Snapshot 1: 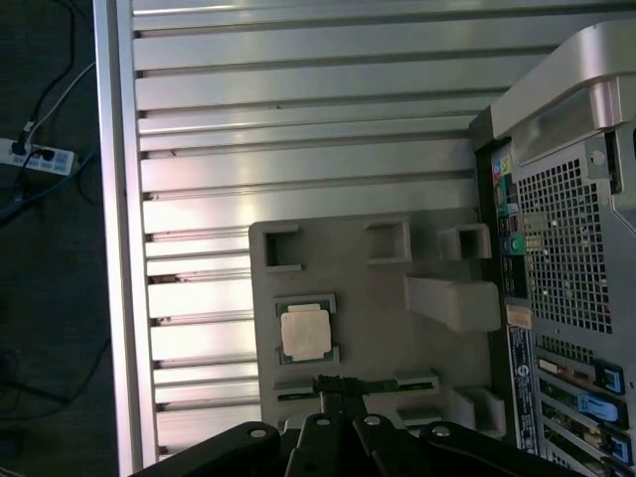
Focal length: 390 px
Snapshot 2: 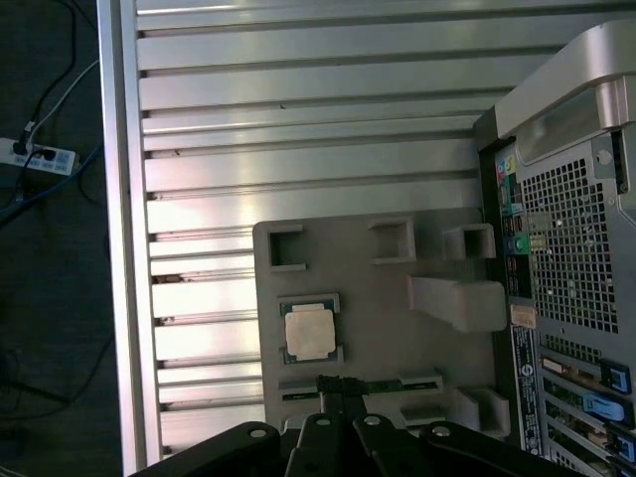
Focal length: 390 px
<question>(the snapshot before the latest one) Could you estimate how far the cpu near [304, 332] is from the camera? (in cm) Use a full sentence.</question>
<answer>The cpu near [304, 332] lies at roughly 34.9 cm from the camera.</answer>
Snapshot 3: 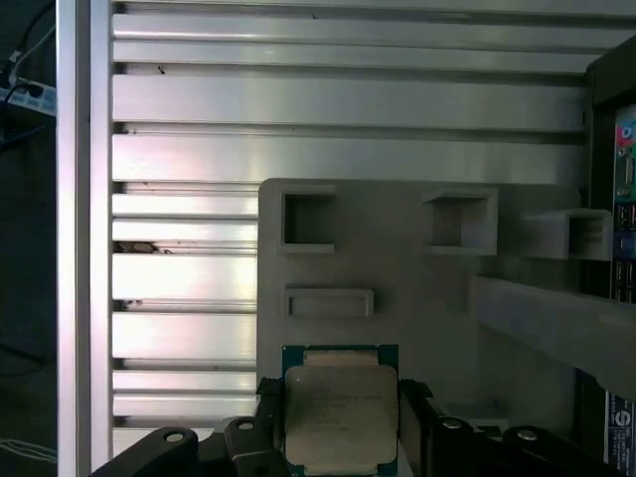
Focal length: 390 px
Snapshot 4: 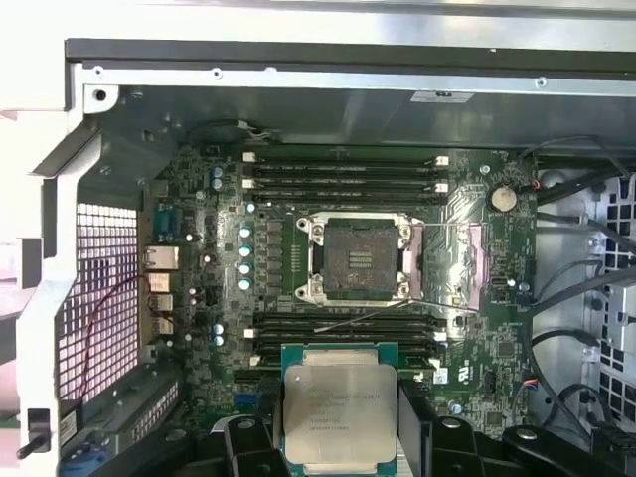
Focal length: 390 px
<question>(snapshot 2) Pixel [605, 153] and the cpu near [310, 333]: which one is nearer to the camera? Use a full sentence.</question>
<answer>Between the cpu near [310, 333] and pixel [605, 153], the nearer to the camera turns out to be pixel [605, 153].</answer>
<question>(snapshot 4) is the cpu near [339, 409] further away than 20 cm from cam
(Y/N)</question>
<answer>N</answer>
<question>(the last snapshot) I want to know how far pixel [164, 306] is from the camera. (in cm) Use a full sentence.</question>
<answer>Measured from the camera, pixel [164, 306] is 30.3 cm away.</answer>
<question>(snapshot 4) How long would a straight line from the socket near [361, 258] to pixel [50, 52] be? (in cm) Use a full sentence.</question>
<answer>The actual distance between the socket near [361, 258] and pixel [50, 52] is close to 23.2 cm.</answer>
